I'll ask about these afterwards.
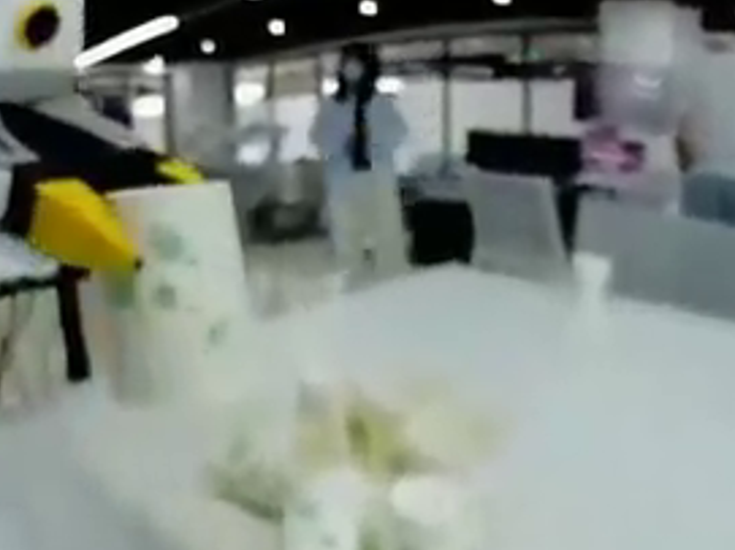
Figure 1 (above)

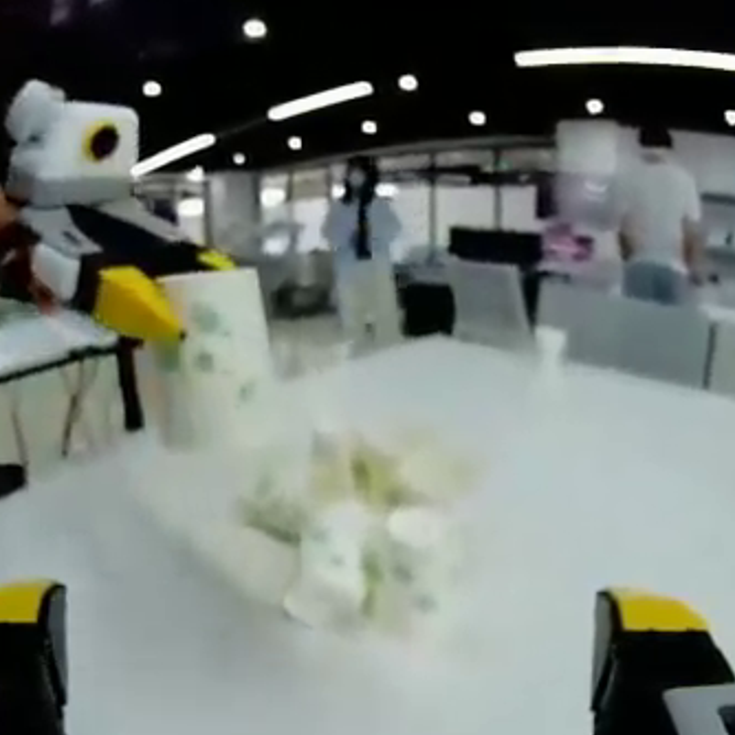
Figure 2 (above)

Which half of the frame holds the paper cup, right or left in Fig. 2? left
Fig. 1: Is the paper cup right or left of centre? left
